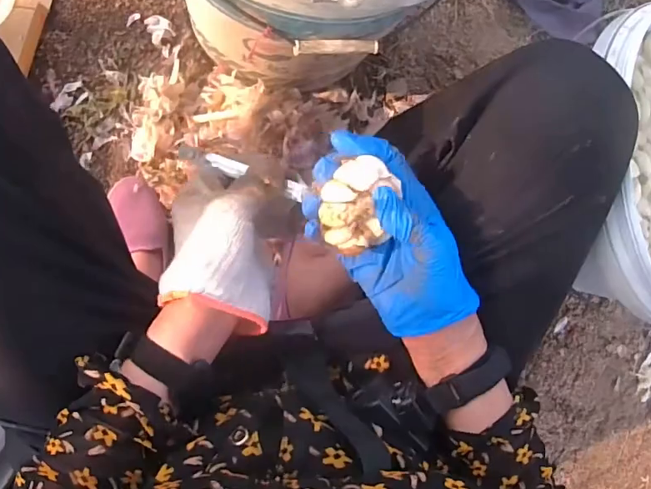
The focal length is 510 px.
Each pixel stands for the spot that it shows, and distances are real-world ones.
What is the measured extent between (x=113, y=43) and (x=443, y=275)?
1.803 ft

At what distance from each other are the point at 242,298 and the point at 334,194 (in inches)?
3.73

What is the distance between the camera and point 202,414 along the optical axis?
1.145ft

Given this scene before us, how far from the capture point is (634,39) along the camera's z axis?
1.185 ft

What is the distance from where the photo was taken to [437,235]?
323 millimetres

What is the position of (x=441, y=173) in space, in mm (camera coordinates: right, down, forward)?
(88, -51, 377)

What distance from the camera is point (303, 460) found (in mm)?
310

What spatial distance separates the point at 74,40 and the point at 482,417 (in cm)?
66.7

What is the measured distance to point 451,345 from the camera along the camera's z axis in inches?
13.79

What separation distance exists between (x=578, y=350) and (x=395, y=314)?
580 millimetres

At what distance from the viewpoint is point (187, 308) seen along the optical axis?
33.5cm

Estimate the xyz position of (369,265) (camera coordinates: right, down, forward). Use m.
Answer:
(0.031, 0.015, 0.361)

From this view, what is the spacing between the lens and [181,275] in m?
0.33

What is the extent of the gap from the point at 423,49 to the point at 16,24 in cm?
58.4

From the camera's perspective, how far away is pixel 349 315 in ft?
1.29

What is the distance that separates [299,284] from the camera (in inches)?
22.95

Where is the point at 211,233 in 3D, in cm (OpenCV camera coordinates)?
(-7.6, -0.7, 33.6)
